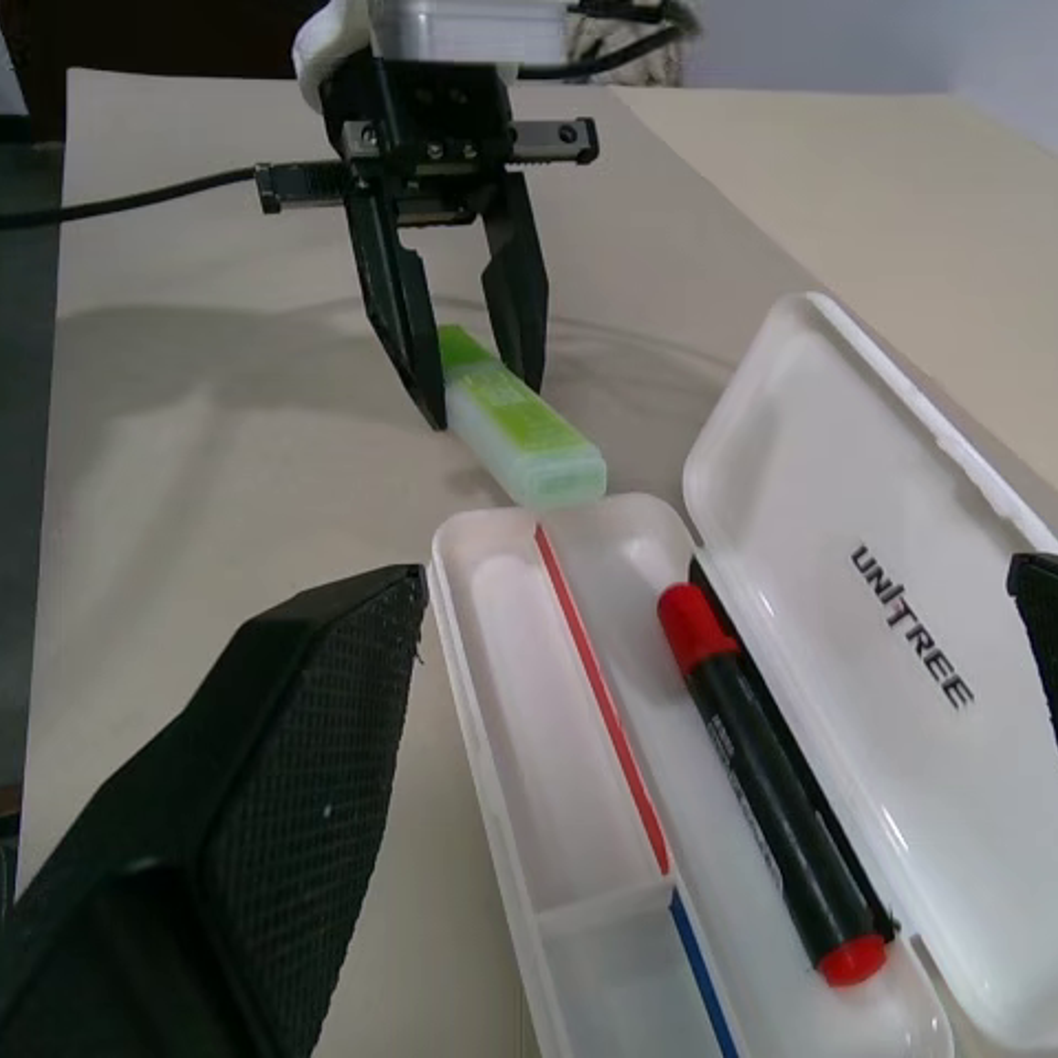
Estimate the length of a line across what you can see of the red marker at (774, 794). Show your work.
True size ≈ 12.1 cm
Edges: (677, 585), (861, 980)
Size in the image = sqrt((861 - 677)^2 + (980 - 585)^2) = 436 px
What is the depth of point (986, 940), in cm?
20.5
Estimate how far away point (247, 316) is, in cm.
37.6
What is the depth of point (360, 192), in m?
0.25
